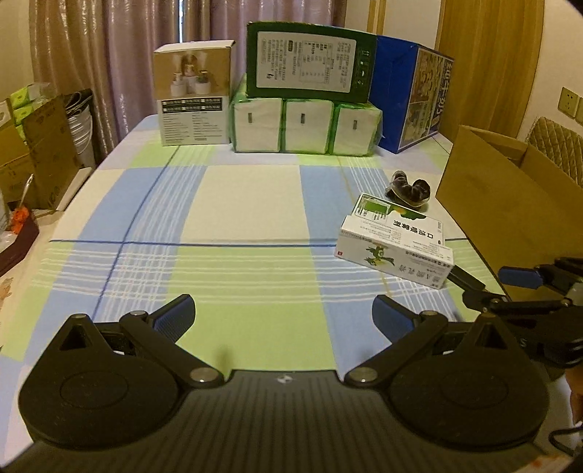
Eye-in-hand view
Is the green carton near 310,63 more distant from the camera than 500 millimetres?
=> no
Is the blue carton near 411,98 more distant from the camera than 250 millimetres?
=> yes
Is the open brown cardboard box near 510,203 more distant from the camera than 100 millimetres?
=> yes
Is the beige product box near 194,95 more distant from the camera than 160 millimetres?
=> yes
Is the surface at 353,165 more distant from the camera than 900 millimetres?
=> no
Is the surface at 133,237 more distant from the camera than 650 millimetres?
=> no
